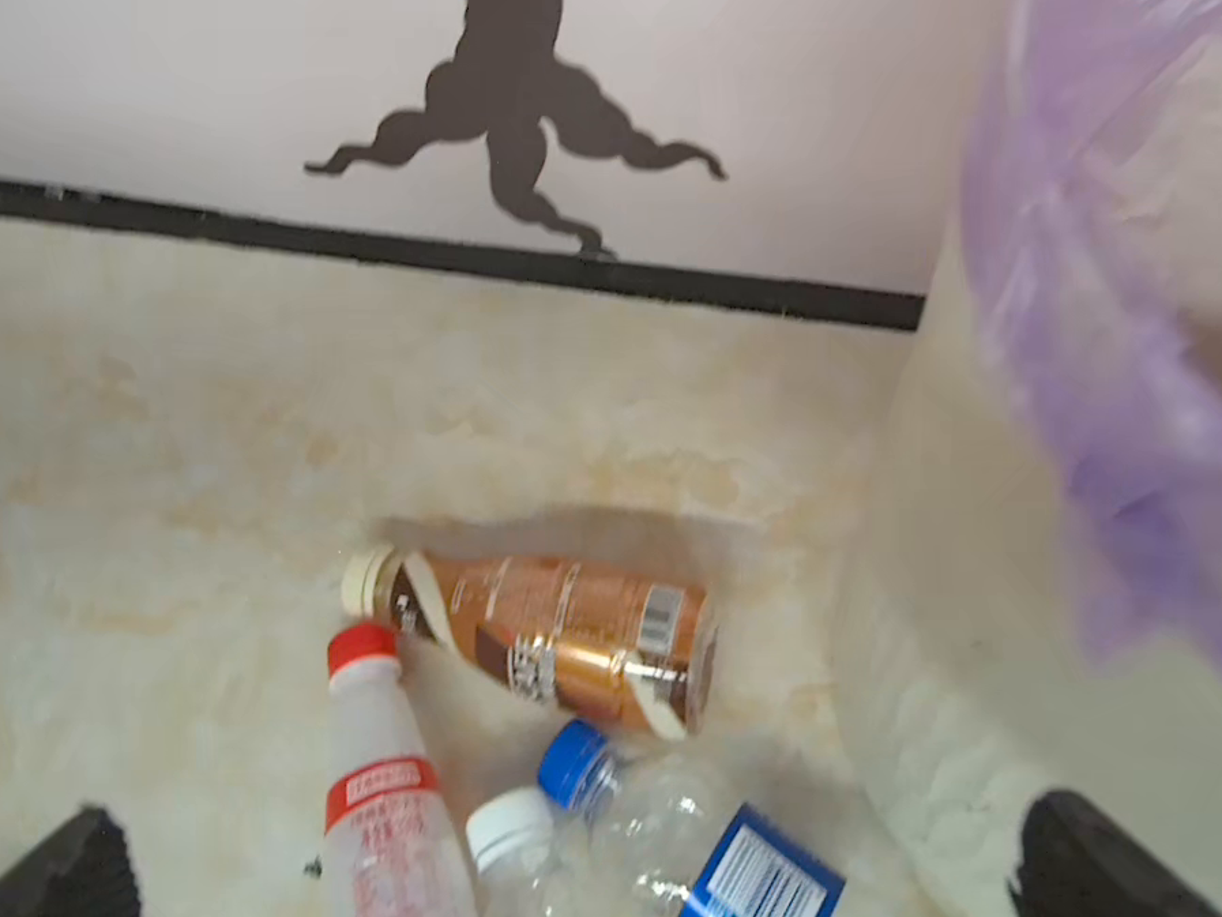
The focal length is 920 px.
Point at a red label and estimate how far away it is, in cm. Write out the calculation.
Pixel: (387, 778)
Opposite edges: (327, 805), (432, 767)
Size in the image = √((432 - 327)² + (805 - 767)²) = 112 px
True size ≈ 4.0 cm
Distance from the camera = focal length · true size / size in the image = 920 · 4.0 / 112 = 32.9 cm
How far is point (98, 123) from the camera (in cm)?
57.2
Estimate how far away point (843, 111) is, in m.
0.475
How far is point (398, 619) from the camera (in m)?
0.398
